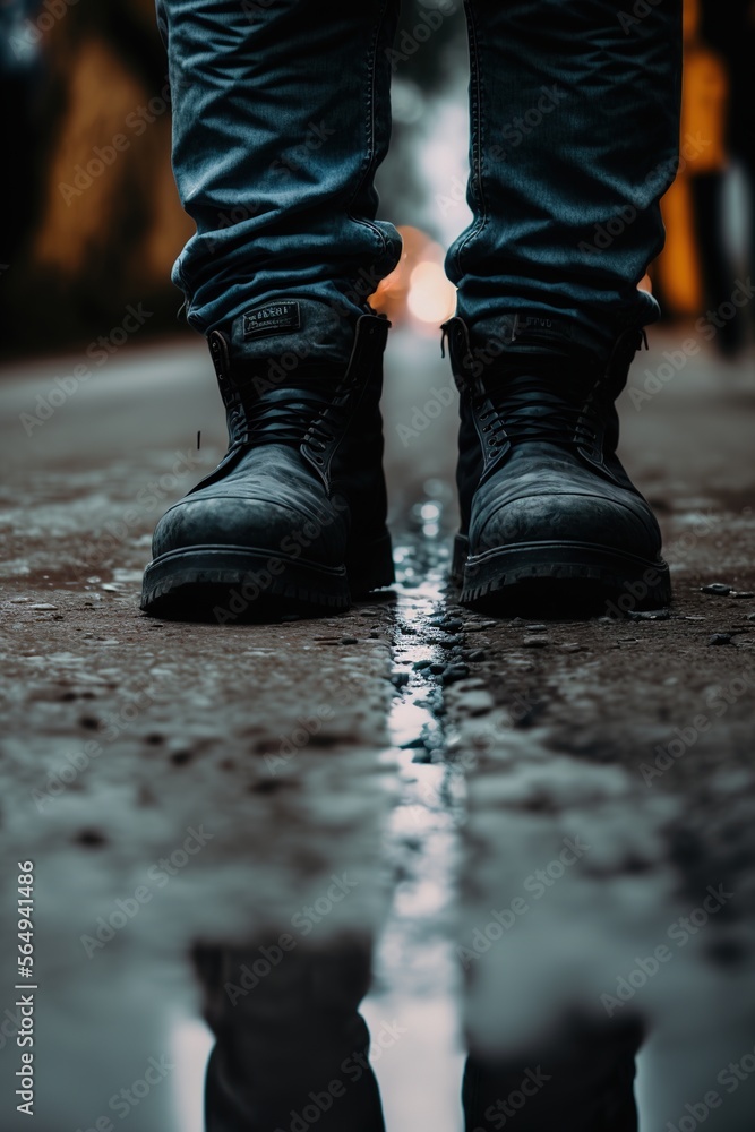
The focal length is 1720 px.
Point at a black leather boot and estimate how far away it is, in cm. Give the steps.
Pixel: (284, 474)
Edges: (237, 619), (332, 311)
Apparent size = sqrt((332 - 237)^2 + (619 - 311)^2) = 322 px
Actual size: about 18.4 cm
Depth = focal length * actual size / apparent size = 1720 * 18.4 / 322 = 98.3 cm
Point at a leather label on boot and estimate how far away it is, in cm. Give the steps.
Pixel: (534, 328)
Edges: (503, 326), (571, 331)
Apparent size = sqrt((571 - 503)^2 + (331 - 326)^2) = 68 px
Actual size: about 4.0 cm
Depth = focal length * actual size / apparent size = 1720 * 4.0 / 68 = 101.2 cm
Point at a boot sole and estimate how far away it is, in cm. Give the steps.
Pixel: (257, 585)
Edges: (142, 590), (393, 574)
Apparent size = sqrt((393 - 142)^2 + (590 - 574)^2) = 252 px
Actual size: about 13.3 cm
Depth = focal length * actual size / apparent size = 1720 * 13.3 / 252 = 90.8 cm
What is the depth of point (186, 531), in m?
0.913
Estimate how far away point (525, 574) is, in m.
0.901
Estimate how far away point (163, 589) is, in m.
0.907
